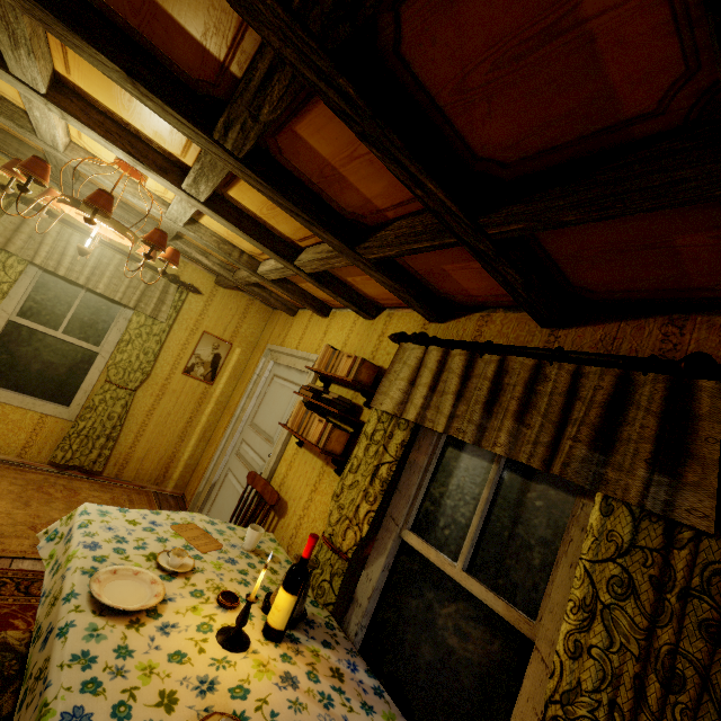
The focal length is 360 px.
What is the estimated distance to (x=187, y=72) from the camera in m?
1.45

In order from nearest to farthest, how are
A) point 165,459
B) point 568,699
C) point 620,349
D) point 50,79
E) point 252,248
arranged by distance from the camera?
point 568,699
point 620,349
point 50,79
point 252,248
point 165,459

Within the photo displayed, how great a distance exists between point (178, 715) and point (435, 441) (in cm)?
162

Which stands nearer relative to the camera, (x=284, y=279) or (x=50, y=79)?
(x=50, y=79)

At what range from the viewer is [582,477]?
1.37m

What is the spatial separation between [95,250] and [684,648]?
525 cm

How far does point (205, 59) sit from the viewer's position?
1339 millimetres

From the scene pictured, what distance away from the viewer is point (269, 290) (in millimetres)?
4398

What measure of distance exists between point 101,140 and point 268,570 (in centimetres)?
272

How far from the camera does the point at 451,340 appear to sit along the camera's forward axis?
219 centimetres

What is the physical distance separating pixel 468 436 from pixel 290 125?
1.62 metres

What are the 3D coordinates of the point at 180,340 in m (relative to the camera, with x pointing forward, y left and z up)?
(4.70, 2.34, 0.26)

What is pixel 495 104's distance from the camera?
1.04 m

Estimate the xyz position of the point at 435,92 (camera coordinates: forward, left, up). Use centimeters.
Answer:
(109, -23, 81)

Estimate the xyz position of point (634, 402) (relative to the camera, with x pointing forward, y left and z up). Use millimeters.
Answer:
(1339, -1019, -157)

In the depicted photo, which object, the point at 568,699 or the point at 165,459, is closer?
the point at 568,699

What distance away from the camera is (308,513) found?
2.80m

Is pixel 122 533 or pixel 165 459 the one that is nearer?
pixel 122 533

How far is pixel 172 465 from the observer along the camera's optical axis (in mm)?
4832

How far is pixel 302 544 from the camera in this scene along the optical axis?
8.83ft

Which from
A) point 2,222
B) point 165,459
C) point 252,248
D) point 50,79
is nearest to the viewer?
point 50,79

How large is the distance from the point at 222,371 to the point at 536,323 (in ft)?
13.9

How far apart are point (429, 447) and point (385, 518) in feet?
1.65
